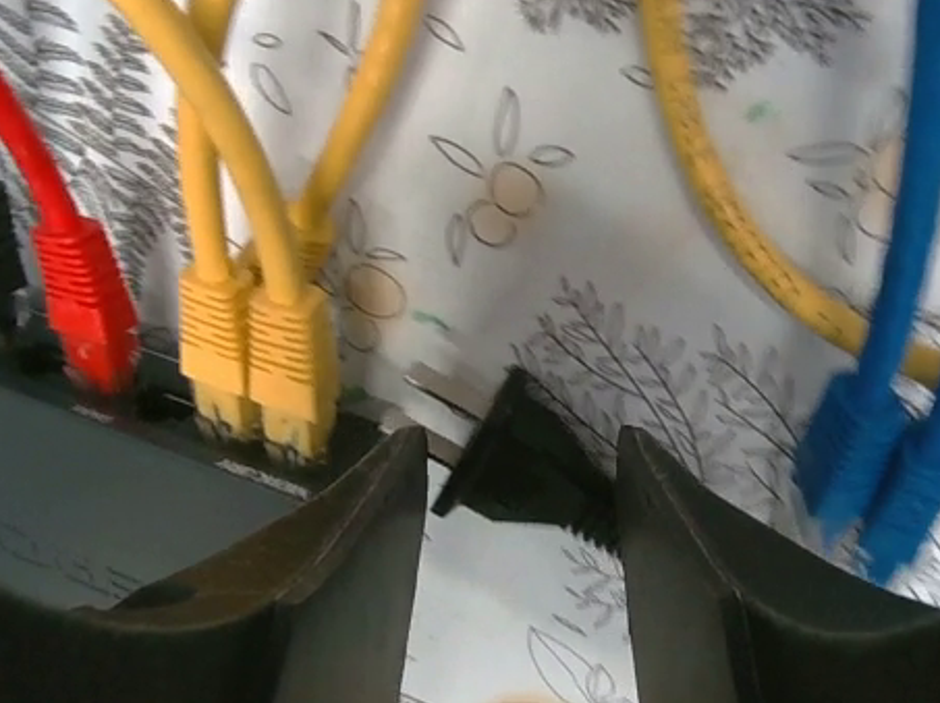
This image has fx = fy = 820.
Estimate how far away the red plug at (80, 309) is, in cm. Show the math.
True size: about 1.4 cm
Endpoints: (49, 315), (129, 300)
Size in pixels = sqrt((129 - 49)^2 + (315 - 300)^2) = 81 px
Depth = focal length * true size / size in pixels = 820 * 1.4 / 81 = 14.2 cm
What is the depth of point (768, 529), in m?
0.10
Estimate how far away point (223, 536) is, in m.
0.15
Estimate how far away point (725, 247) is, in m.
0.13
